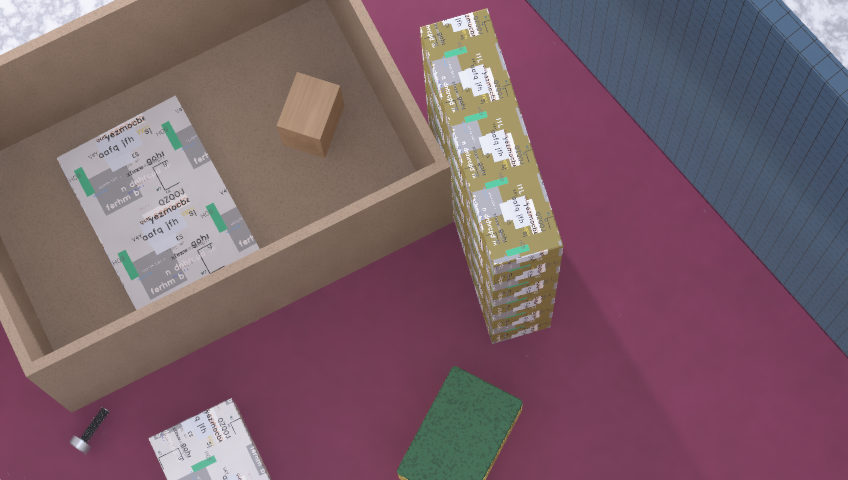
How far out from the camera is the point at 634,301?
65.59 inches

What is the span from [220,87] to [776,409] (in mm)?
581

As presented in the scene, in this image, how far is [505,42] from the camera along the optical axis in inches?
68.22

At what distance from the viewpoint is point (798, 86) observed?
148.7 cm

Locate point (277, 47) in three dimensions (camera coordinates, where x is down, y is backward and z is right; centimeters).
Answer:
(-17.8, -173.5, -13.6)

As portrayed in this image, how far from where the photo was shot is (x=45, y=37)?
5.137 feet

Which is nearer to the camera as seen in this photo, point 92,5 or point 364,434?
point 364,434

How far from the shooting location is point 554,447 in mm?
1635

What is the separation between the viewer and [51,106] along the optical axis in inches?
66.27

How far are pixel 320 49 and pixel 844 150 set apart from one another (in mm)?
504

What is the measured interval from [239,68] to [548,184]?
1.002 ft

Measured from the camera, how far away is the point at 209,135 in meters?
1.715

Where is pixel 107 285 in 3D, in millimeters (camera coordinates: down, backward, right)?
(41, -1682, -284)

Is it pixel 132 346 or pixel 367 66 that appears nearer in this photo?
pixel 132 346

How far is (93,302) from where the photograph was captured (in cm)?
167.8

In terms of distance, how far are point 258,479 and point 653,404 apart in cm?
35.0

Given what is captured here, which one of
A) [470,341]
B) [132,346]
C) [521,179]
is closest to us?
[521,179]
